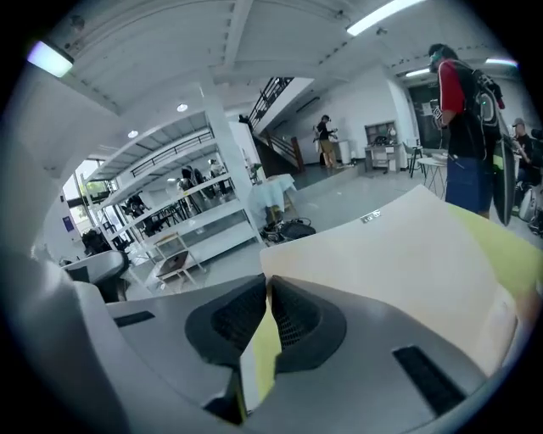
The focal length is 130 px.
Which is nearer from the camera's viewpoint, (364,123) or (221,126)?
(221,126)

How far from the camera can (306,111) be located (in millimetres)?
4307

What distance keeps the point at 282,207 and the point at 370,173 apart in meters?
3.313

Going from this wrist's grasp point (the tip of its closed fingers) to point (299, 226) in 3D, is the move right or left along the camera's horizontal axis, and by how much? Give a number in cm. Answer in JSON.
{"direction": "right", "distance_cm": 41.6}

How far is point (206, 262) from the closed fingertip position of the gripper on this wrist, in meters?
2.053

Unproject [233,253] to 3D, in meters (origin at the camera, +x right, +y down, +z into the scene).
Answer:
(-0.533, 0.551, 1.834)

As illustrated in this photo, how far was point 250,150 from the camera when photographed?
13.248 feet

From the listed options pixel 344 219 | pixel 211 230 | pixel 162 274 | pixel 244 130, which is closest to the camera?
pixel 162 274

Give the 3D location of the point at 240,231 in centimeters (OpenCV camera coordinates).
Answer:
(-46.8, 25.4, 202.8)

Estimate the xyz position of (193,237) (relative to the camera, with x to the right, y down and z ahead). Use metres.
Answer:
(-1.416, 0.402, 2.158)

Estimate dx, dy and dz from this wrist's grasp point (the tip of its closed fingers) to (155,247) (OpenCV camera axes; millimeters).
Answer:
(-1459, 347, 1205)

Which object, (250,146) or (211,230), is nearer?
(211,230)

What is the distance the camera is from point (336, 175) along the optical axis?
2908 millimetres

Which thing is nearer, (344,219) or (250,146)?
(344,219)

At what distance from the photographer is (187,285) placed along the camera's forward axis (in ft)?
4.706

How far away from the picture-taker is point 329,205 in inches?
87.84

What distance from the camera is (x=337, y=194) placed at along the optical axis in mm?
2551

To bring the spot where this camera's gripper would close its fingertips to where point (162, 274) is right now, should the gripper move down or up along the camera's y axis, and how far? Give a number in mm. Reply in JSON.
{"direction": "down", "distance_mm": 599}

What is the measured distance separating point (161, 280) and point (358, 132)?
5.700 meters

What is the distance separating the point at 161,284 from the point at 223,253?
1.196 meters

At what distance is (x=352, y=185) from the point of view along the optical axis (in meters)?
2.757

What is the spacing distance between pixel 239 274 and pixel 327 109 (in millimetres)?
5528

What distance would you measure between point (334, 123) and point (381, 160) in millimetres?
2074

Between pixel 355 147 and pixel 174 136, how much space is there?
485.8 centimetres

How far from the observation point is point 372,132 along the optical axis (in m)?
2.786

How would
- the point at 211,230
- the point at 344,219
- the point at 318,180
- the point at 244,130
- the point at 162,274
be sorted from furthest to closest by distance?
the point at 244,130, the point at 318,180, the point at 211,230, the point at 344,219, the point at 162,274

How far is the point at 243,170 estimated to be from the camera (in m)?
1.976
